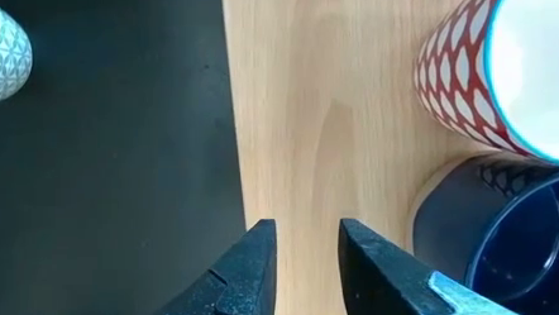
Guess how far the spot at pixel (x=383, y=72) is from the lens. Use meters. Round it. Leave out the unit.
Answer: 0.25
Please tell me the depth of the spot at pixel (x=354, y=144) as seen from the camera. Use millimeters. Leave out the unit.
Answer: 256
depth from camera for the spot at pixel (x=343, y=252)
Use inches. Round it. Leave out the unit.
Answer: 4
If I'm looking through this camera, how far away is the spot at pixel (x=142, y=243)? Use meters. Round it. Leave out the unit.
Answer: 0.31
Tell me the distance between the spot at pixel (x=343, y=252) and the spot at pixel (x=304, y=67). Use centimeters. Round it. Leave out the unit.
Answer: 17
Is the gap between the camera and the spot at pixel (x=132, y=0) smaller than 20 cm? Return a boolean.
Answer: False
